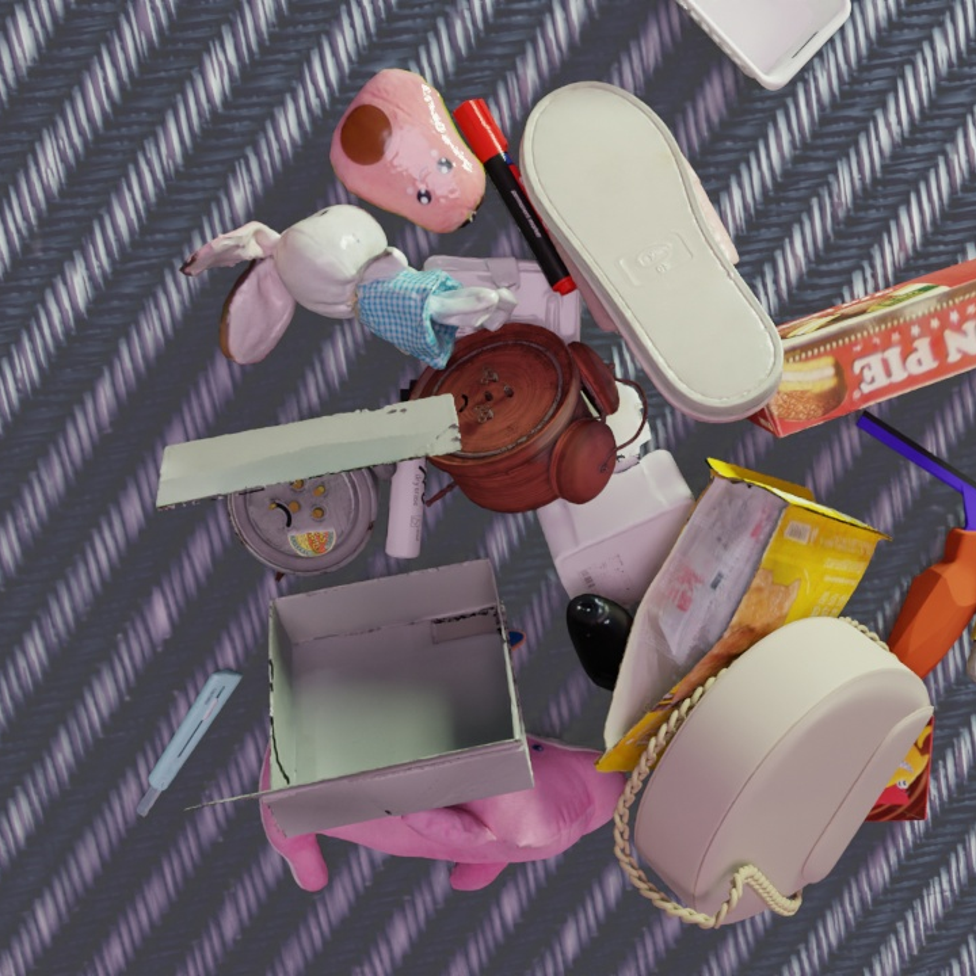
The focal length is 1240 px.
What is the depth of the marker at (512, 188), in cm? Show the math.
Edges: (463, 101), (570, 292)
True size across the line of sight ≈ 14.9 cm
Size in pixels = √((570 - 463)² + (292 - 101)²) = 219 px
Distance = focal length · true size / size in pixels = 1240 · 14.9 / 219 = 84.4 cm
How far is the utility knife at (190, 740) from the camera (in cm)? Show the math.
Edges: (231, 670), (136, 813)
True size across the line of sight ≈ 12.4 cm
Size in pixels = √((231 - 136)² + (813 - 670)²) = 172 px
Distance = focal length · true size / size in pixels = 1240 · 12.4 / 172 = 89.4 cm
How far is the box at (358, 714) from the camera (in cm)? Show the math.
Edges: (220, 803), (528, 743)
True size across the line of sight ≈ 18.5 cm
Size in pixels = √((528 - 220)² + (803 - 743)²) = 314 px
Distance = focal length · true size / size in pixels = 1240 · 18.5 / 314 = 73.1 cm
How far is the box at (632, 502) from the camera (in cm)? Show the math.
Edges: (622, 381), (632, 609)
True size across the line of sight ≈ 16.2 cm
Size in pixels = √((632 - 622)² + (609 - 381)²) = 228 px
Distance = focal length · true size / size in pixels = 1240 · 16.2 / 228 = 88.1 cm
